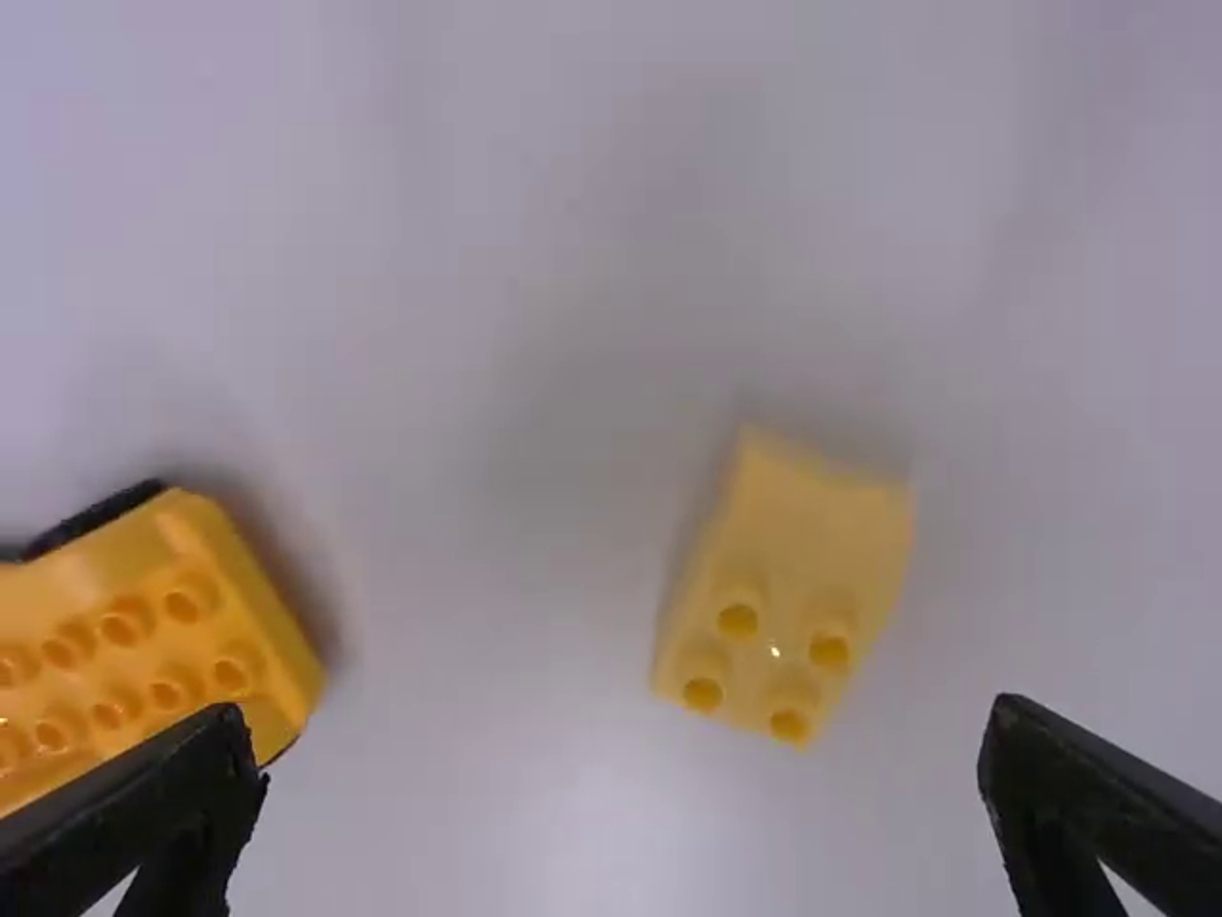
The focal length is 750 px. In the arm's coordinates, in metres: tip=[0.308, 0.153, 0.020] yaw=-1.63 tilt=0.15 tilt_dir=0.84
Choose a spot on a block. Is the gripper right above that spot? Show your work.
Block: at (787, 591)
Where the gripper would land: (653, 539)
Error right in the picture ≈ 0.025 m
Error up in the picture ≈ 0.001 m
Picture right, in the arm's axes = (cos(yaw), sin(yaw)) = (cos(-1.63), sin(-1.63)) = (-0.059, -0.998)
Picture up, in the arm's axes = (-sin(yaw), cos(yaw)) = (0.998, -0.059)
Move = error right × picture right + error up × picture up = 0.025 × (-0.059, -0.998) + 0.001 × (0.998, -0.059) = (0.000, -0.025) m
New position = tip + move = (0.308, 0.153) + (0.000, -0.025) = (0.308, 0.128) m
Distance to move = √(0.000² + (-0.025)²) = 0.025 m
Lined up (within 0.02 m)? 0.025 ≥ 0.02, so no
